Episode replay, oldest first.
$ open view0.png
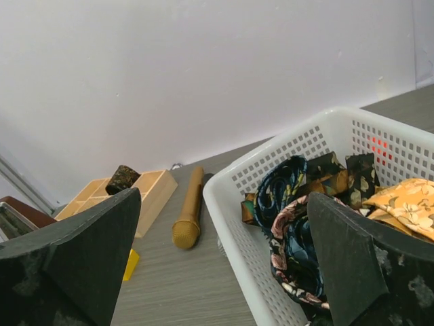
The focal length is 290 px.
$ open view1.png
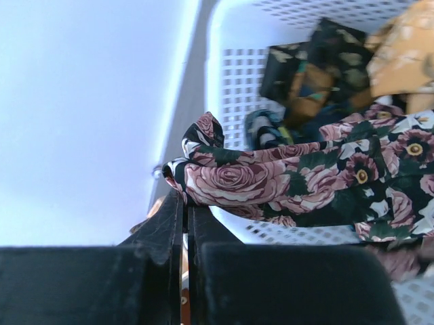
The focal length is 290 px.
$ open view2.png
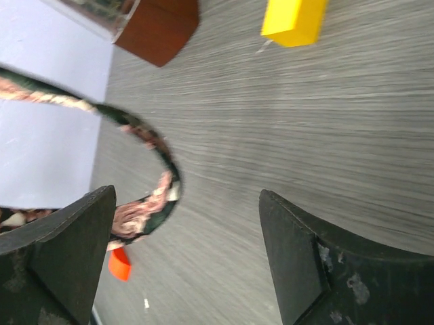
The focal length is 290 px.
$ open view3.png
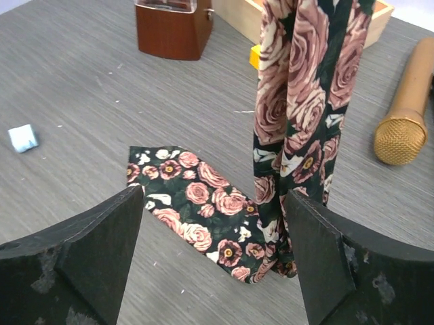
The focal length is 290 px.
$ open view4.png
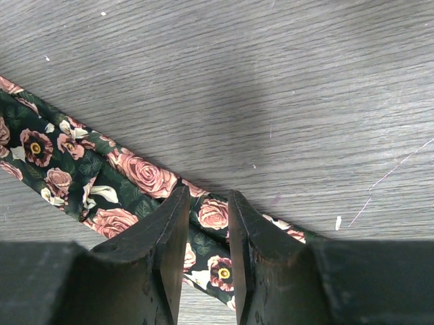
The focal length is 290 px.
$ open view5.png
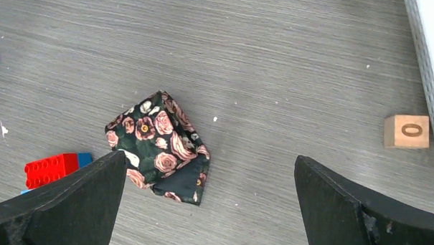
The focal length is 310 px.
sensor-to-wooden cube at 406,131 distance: 290 millimetres.
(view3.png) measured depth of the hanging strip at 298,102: 115 millimetres.
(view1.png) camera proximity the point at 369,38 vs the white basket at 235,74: The point at 369,38.
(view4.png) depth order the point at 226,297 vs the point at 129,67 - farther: The point at 226,297.
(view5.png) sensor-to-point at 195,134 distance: 349 millimetres.
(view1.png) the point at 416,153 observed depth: 139 millimetres.
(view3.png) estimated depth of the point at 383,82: 392 millimetres.
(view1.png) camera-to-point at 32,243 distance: 626 millimetres.
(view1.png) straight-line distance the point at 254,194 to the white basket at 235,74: 231 millimetres.
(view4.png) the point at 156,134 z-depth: 165 millimetres.
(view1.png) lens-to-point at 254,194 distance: 122 millimetres.
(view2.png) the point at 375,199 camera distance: 151 millimetres.
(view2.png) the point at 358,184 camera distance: 158 millimetres.
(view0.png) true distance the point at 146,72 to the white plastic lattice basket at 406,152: 556 millimetres.
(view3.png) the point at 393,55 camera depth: 423 millimetres.
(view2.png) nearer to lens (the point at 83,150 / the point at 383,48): The point at 383,48.
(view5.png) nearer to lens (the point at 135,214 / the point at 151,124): The point at 151,124.
